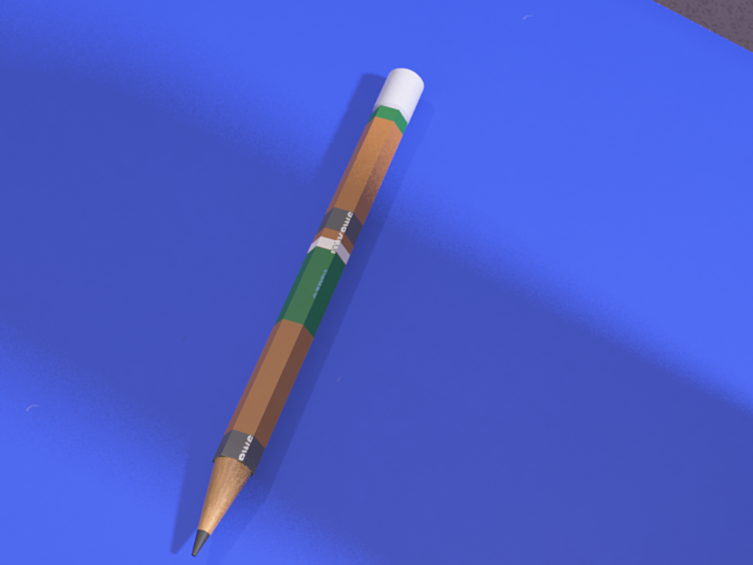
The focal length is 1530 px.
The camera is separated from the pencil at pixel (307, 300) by 34.6 cm.
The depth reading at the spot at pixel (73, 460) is 33.1 cm.
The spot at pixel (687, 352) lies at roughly 35.0 cm from the camera.
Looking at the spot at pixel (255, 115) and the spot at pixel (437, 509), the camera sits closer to the spot at pixel (437, 509).
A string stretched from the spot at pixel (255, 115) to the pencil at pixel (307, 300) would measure 6.6 cm.
